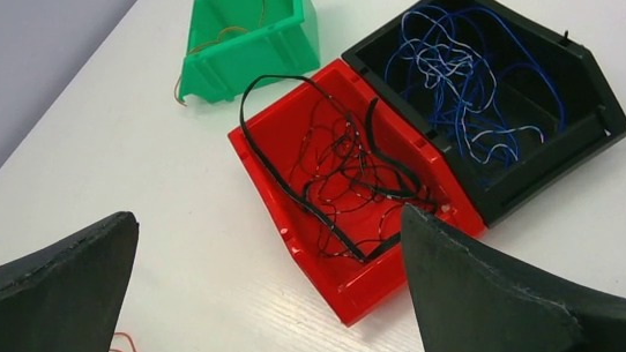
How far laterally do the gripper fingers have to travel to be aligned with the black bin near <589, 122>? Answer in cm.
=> Just about 21.7 cm right.
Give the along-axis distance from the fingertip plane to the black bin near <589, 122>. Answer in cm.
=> About 13.7 cm along the axis.
